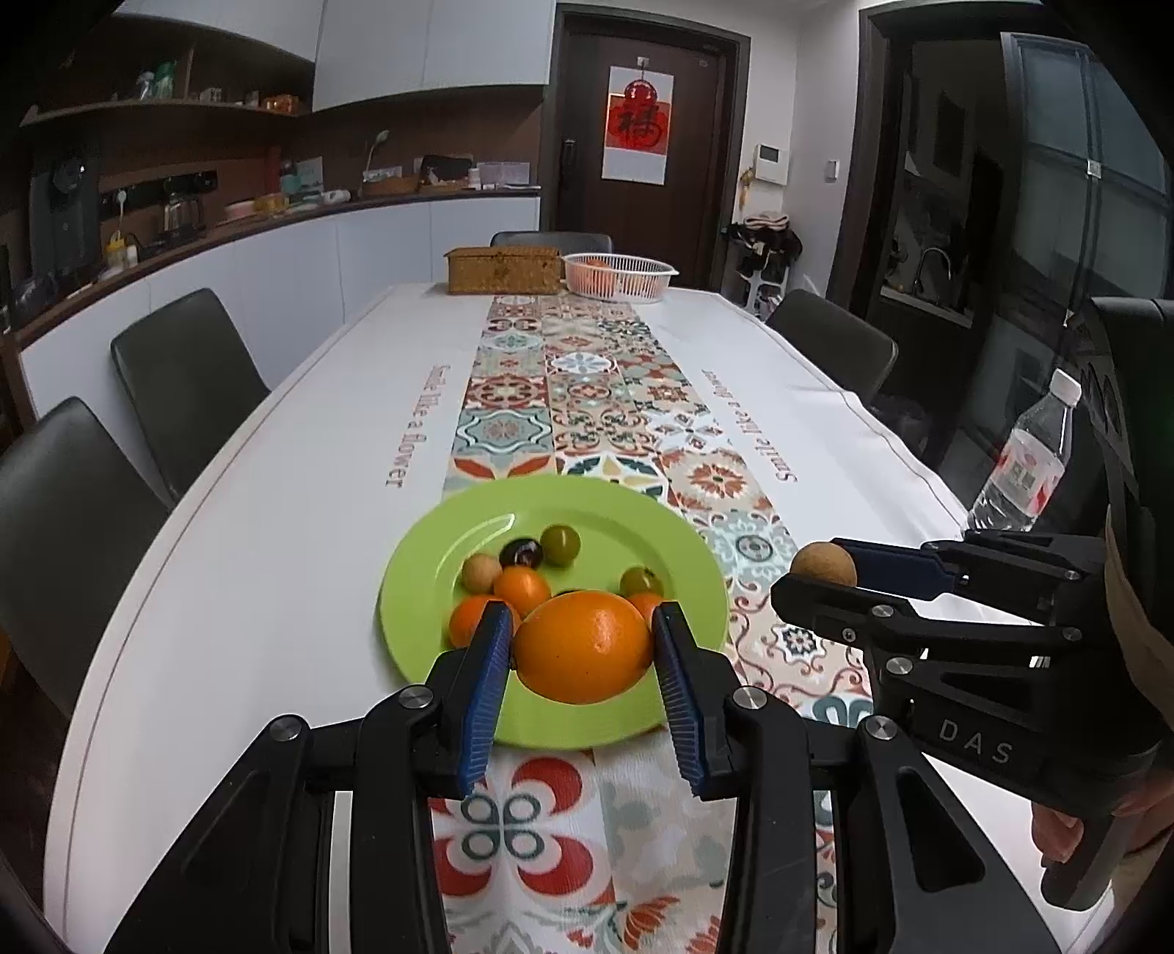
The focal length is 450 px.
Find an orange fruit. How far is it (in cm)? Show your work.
Location: (585, 647)
Edges: (515, 663), (648, 631)
Span in the image = √((648 - 515)² + (663 - 631)²) = 137 px
Physical span ≈ 3.6 cm
Distance = focal length · physical span / span in the image = 450 · 3.6 / 137 = 11.8 cm
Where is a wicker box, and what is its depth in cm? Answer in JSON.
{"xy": [511, 269], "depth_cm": 89.0}
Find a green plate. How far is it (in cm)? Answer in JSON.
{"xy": [621, 525], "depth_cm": 33.5}
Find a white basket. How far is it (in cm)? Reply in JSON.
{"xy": [601, 276], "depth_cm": 87.3}
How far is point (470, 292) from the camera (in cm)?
91.2
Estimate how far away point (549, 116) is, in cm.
151.6
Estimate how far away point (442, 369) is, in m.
0.574
